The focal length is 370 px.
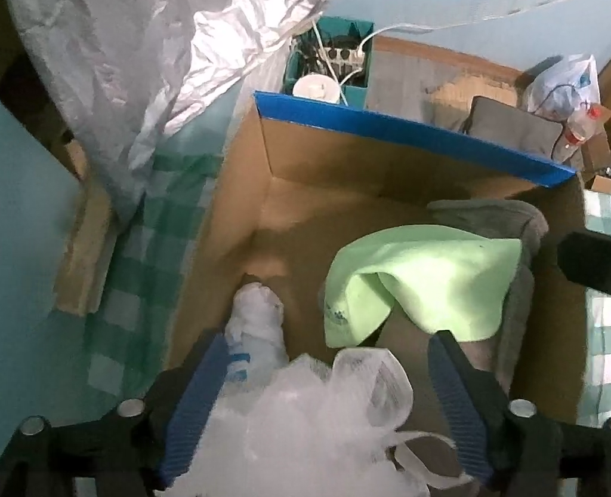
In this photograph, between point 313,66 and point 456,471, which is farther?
point 313,66

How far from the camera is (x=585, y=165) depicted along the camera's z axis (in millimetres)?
963

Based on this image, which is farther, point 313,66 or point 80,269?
point 313,66

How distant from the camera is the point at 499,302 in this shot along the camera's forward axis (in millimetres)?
196

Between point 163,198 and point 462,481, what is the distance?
31.7 centimetres

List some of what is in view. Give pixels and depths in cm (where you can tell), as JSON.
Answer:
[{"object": "light green cloth", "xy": [423, 279], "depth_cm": 18.3}, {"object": "open cardboard box", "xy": [339, 171], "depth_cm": 27.5}, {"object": "grey folded textile", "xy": [518, 219], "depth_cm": 20.0}, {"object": "white mesh bath puff", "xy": [292, 464]}]

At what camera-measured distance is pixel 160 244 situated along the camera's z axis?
296mm

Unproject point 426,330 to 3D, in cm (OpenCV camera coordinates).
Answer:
(6.9, 4.8, 19.9)

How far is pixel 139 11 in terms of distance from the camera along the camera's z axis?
0.733 feet

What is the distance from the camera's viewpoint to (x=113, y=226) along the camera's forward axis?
277mm

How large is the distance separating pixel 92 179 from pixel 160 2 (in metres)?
0.163

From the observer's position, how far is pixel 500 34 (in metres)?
1.008

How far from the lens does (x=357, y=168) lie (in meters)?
0.264

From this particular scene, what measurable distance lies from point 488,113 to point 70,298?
0.981 metres

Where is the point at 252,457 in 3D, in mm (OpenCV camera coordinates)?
(-21, 80, 123)

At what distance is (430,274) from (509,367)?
3.58 inches

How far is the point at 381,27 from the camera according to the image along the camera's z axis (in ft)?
3.701

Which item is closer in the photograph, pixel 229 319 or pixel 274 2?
pixel 229 319
